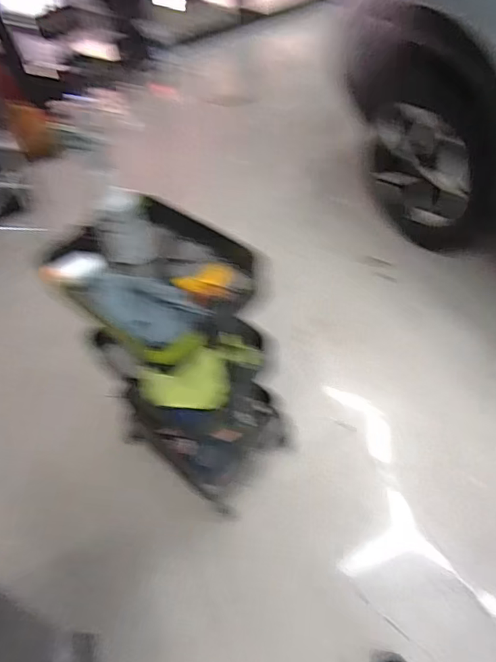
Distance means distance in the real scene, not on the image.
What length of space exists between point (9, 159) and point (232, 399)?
1.703 metres

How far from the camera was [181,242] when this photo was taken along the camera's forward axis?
112.4 cm

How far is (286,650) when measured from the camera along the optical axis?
1247mm

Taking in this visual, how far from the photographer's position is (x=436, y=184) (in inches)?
72.20

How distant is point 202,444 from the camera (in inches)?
54.27

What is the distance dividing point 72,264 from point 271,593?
3.330ft

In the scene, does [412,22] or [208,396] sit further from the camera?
[412,22]

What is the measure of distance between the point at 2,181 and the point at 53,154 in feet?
0.974

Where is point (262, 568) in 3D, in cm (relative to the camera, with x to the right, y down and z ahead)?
(4.0, 67.0, 136.1)

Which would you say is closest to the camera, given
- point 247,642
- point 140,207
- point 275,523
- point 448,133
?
point 140,207

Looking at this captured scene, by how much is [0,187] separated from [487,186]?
202.7cm

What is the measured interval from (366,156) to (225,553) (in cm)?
164.7

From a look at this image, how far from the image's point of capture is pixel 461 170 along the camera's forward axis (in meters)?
1.736

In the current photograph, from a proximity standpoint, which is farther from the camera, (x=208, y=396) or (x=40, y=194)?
(x=40, y=194)

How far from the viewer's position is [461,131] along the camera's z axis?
1.659 m

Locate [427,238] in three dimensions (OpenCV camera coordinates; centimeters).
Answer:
(73.9, -38.0, 197.8)

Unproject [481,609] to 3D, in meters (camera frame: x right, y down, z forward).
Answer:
(0.622, 0.739, 1.280)

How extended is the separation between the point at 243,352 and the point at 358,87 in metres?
1.457

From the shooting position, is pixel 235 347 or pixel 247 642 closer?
pixel 235 347

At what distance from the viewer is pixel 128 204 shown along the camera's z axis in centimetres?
106.9

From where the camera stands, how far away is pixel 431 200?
1898mm

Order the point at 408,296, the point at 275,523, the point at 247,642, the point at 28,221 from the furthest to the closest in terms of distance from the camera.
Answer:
the point at 28,221, the point at 408,296, the point at 275,523, the point at 247,642

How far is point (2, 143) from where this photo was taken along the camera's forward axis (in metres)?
1.899
